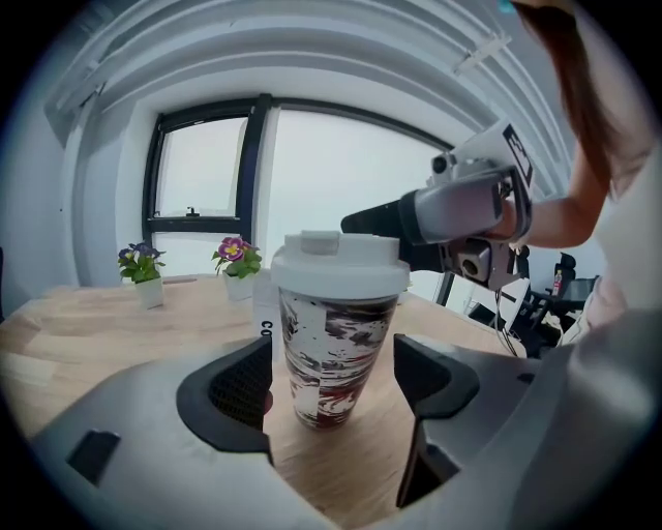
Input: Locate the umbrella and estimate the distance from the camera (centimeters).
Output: no umbrella in view
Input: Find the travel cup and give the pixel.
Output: <336, 331>
